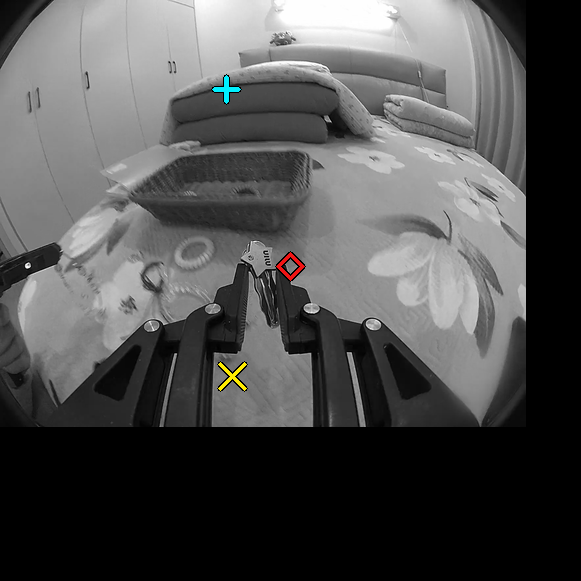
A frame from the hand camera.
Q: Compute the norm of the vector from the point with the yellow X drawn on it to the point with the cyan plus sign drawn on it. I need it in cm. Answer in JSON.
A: {"value_cm": 77.1}
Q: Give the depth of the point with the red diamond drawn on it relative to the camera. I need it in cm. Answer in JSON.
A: {"value_cm": 22.3}
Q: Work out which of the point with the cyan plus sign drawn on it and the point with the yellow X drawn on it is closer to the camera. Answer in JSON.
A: {"value": "point with the yellow X drawn on it"}
